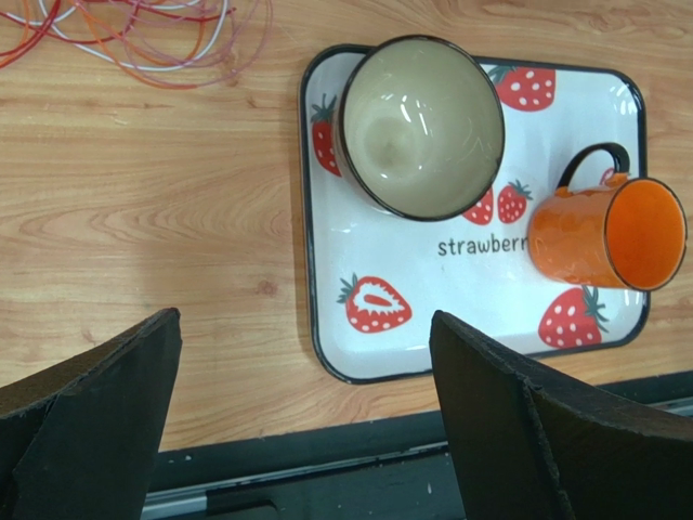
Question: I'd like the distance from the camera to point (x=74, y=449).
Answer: 76 mm

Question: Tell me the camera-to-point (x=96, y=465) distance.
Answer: 85 mm

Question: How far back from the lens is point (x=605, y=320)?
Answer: 480 mm

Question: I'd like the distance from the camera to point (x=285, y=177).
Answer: 363 mm

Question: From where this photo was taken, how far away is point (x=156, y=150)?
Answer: 327 mm

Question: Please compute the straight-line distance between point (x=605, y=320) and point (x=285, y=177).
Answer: 348 mm

